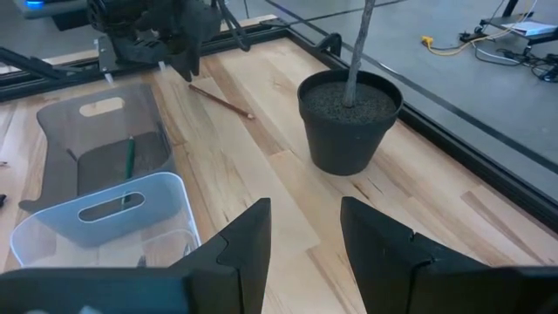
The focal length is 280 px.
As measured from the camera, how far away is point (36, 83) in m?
0.551

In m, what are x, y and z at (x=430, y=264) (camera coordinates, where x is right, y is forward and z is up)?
(0.031, 0.058, -0.022)

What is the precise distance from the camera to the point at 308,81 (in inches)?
14.19

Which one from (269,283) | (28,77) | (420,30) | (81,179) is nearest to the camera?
(269,283)

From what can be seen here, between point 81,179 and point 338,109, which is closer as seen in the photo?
point 338,109

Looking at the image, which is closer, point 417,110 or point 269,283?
point 269,283

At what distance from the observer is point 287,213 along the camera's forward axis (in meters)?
0.332

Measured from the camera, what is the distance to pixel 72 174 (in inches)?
14.97

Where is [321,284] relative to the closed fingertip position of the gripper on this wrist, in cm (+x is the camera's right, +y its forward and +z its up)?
(2.9, 16.3, -10.3)

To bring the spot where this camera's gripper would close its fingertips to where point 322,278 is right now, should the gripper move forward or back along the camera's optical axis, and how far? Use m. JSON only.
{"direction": "forward", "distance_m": 0.167}

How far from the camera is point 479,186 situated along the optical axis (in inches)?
13.84

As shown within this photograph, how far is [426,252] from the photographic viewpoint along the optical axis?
0.064 meters

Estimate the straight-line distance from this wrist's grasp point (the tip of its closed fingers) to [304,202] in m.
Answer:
0.237

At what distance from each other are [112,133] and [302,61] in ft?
1.321

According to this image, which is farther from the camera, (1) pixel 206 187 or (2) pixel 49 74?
(2) pixel 49 74

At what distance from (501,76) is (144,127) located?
2.809 m

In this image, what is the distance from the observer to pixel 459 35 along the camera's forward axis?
9.404 feet

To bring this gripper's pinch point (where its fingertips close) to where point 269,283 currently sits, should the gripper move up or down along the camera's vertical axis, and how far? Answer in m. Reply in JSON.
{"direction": "down", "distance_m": 0.103}

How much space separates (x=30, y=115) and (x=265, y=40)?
0.503 m

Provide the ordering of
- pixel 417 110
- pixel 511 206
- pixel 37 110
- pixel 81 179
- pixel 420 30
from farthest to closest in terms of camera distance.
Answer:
pixel 420 30 → pixel 37 110 → pixel 417 110 → pixel 81 179 → pixel 511 206

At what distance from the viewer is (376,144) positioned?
0.336 metres

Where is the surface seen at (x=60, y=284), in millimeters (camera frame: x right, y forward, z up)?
(-28, 35, -16)

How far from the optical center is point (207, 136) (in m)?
0.440

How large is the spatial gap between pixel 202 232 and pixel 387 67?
251.0 centimetres

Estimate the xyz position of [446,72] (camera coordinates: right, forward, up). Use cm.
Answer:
(139.4, 234.3, 71.3)

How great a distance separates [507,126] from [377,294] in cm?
229.4

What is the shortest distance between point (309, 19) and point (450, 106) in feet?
6.709
